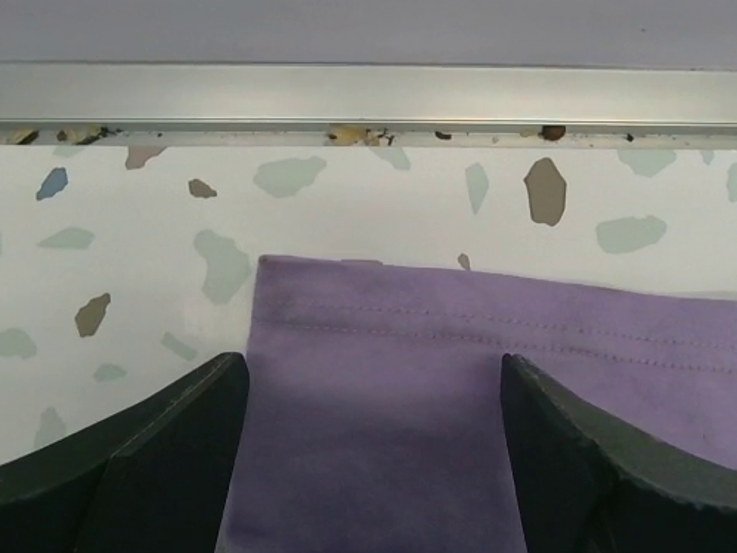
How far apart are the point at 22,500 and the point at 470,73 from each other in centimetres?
17.5

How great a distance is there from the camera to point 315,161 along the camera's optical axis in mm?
170

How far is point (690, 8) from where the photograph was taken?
0.551 feet

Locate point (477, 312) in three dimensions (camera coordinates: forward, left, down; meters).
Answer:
(0.158, -0.030, 0.010)

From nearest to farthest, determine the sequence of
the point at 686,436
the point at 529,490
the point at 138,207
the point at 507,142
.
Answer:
1. the point at 529,490
2. the point at 686,436
3. the point at 138,207
4. the point at 507,142

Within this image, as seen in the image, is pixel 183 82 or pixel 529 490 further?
pixel 183 82

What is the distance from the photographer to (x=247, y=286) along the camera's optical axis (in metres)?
0.16

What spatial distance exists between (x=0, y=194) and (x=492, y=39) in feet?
0.51

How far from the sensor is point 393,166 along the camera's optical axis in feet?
0.56

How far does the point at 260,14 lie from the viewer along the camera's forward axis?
0.18 meters

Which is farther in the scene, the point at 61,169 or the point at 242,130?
the point at 242,130

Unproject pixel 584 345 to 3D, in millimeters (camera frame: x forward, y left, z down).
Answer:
(155, -59, 19)

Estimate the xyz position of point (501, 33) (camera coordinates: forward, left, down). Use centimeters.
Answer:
(18.3, -4.3, -7.9)

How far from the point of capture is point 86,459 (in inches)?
3.32

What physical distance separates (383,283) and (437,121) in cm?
6.5

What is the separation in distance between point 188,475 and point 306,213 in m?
0.08

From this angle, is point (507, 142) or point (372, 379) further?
point (507, 142)

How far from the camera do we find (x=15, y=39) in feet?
0.63

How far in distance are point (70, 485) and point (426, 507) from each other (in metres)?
0.10

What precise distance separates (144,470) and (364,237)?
9.1 cm

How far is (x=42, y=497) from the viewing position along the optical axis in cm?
6.7

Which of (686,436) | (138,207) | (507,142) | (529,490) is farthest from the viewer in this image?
(507,142)

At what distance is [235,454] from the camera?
0.14 meters
